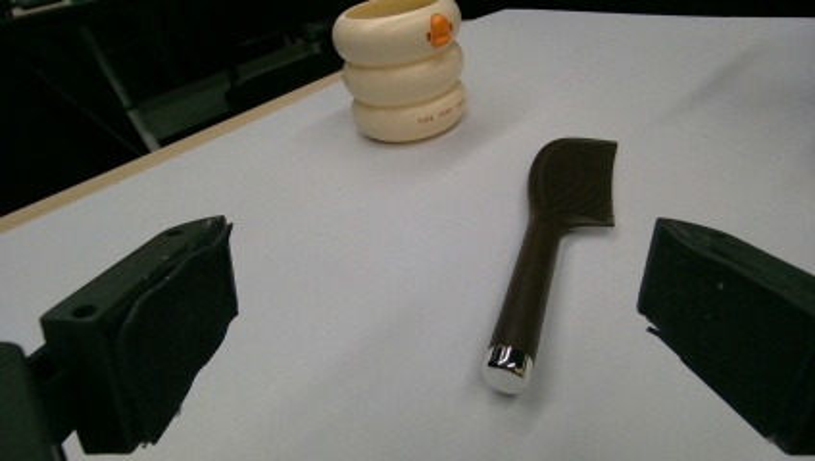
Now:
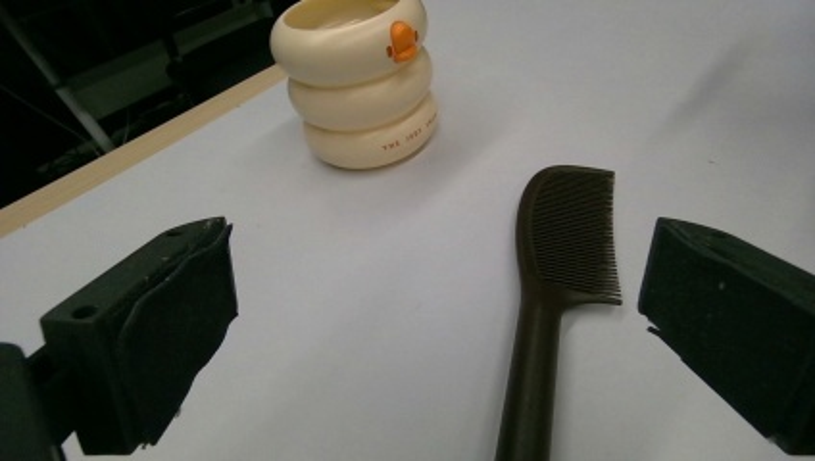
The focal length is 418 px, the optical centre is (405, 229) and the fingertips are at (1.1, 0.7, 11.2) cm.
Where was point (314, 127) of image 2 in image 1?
[362, 105]
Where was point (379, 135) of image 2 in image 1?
[416, 111]
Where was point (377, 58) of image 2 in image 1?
[418, 42]
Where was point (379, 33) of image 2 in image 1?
[421, 22]
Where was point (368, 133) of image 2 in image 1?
[407, 109]
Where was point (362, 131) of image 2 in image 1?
[402, 107]
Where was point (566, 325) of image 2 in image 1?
[564, 245]
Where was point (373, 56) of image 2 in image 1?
[415, 40]
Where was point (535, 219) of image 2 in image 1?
[545, 171]
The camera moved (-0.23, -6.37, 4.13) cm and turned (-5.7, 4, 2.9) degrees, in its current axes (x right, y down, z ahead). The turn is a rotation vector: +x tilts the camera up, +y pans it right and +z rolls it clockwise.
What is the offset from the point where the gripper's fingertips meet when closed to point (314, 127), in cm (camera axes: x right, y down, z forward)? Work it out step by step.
In image 1: (362, 105)
Lens distortion: small
With the camera's turn undone = (362, 105) rotated by (5.7, -4, -2.9) degrees = (323, 60)
Parallax in y = 60 - 127 = -67 px
Pixels from centre = 60 - 229 = -169 px
Depth = (focal length * move down - pixels from centre * move ahead) / parallax = (418 * (-6.37) - (-169) * 4.13) / (-67) = (-2662.66 - (-697.97)) / (-67) = -1964.69 / (-67) = 29.3 cm
Right of the camera = (x - centre x) * depth / focal length = (314 - 405) * 29.3 / 418 = -6.4 cm
Down from the camera = (y - centre y) * depth / focal length = (127 - 229) * 29.3 / 418 = -7.1 cm
Offset = (right, down, depth) - fingertips = (-6.4, -7.1, 29.3) - (1.1, 0.7, 11.2) = (-7.5, -7.8, 18.1) cm
Between the fingers? no
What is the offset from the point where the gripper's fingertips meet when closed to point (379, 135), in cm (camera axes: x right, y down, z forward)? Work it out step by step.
In image 1: (416, 111)
Lens distortion: small
With the camera's turn undone = (416, 111) rotated by (5.7, -4, -2.9) degrees = (379, 65)
Parallax in y = 65 - 135 = -70 px
Pixels from centre = 65 - 229 = -164 px
Depth = (focal length * move down - pixels from centre * move ahead) / parallax = (418 * (-6.37) - (-164) * 4.13) / (-70) = (-2662.66 - (-677.32)) / (-70) = -1985.34 / (-70) = 28.4 cm
Right of the camera = (x - centre x) * depth / focal length = (379 - 405) * 28.4 / 418 = -1.8 cm
Down from the camera = (y - centre y) * depth / focal length = (135 - 229) * 28.4 / 418 = -6.4 cm
Offset = (right, down, depth) - fingertips = (-1.8, -6.4, 28.4) - (1.1, 0.7, 11.2) = (-2.9, -7.1, 17.2) cm
Between the fingers? no
